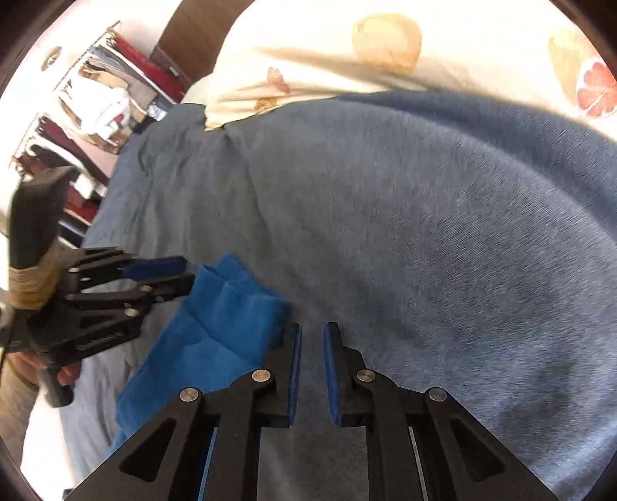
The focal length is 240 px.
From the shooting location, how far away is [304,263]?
0.126 metres

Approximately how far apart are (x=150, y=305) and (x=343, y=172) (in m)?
0.145

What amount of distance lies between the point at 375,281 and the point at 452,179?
0.164ft

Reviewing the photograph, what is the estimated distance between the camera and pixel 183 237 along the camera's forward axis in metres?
0.227

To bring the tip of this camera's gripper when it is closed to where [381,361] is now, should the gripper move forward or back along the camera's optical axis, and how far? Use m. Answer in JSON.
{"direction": "back", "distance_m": 0.037}

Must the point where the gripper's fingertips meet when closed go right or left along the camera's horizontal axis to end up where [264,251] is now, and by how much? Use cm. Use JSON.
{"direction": "left", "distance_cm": 3.1}

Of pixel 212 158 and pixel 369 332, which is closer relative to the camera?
pixel 369 332

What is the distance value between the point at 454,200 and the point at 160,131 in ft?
1.794

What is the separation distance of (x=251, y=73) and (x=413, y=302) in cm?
28.0

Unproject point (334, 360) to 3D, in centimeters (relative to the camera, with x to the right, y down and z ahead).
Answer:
(0.9, 3.6, 8.5)

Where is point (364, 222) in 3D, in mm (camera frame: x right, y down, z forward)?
(22, -18, 97)

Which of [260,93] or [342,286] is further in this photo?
[260,93]

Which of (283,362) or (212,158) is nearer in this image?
(283,362)

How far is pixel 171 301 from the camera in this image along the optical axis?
7.78 inches

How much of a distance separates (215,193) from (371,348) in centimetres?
18.9

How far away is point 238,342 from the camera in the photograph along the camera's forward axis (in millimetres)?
126

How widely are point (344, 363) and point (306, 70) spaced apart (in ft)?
0.733

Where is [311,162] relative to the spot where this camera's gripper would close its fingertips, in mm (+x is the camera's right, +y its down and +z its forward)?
(-1, -96, 1)

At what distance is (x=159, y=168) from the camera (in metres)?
0.344

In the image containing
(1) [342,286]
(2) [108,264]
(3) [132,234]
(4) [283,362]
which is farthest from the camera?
(3) [132,234]

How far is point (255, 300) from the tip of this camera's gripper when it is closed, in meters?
0.037

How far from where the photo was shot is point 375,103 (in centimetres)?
13.1

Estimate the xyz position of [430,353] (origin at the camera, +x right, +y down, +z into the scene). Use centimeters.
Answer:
(4.3, 3.2, 7.5)

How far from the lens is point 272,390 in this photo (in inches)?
2.81

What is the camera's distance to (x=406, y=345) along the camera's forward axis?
0.084 meters

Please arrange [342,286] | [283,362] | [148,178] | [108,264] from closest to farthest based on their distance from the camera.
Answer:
[283,362]
[342,286]
[108,264]
[148,178]

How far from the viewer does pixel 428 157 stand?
79 mm
